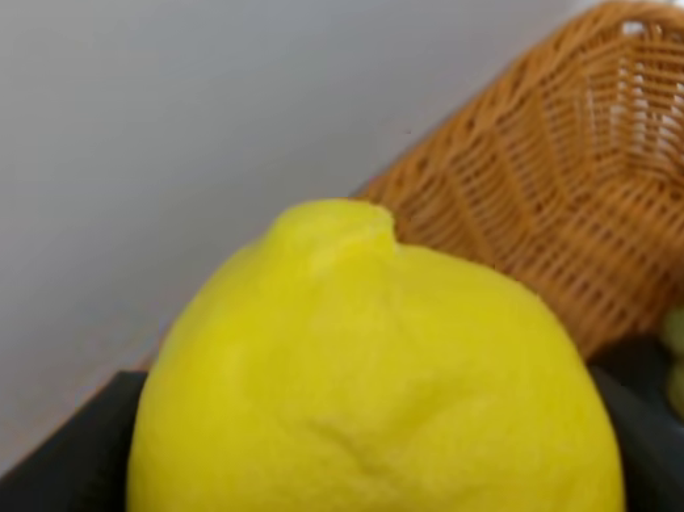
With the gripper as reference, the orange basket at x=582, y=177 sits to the right.
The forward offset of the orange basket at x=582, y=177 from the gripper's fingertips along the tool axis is 7.0 inches.
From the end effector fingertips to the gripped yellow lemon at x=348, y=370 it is 1.9 inches.
